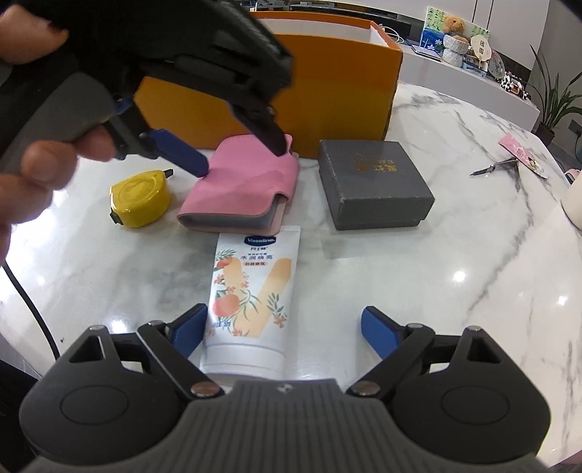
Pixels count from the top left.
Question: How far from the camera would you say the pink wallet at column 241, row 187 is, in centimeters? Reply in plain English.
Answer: The depth of the pink wallet at column 241, row 187 is 18.7 centimeters.

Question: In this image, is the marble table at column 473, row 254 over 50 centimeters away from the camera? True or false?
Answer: false

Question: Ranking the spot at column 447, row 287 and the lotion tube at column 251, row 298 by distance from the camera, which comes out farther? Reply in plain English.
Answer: Between the spot at column 447, row 287 and the lotion tube at column 251, row 298, the object deeper in the scene is the spot at column 447, row 287.

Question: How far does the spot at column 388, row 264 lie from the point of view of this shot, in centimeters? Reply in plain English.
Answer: In this image, the depth of the spot at column 388, row 264 is roughly 18.2 centimeters.

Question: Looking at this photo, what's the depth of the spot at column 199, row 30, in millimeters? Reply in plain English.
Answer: In camera coordinates, the spot at column 199, row 30 has a depth of 73 millimeters.

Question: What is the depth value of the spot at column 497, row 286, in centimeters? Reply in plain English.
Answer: The depth of the spot at column 497, row 286 is 16.9 centimeters.

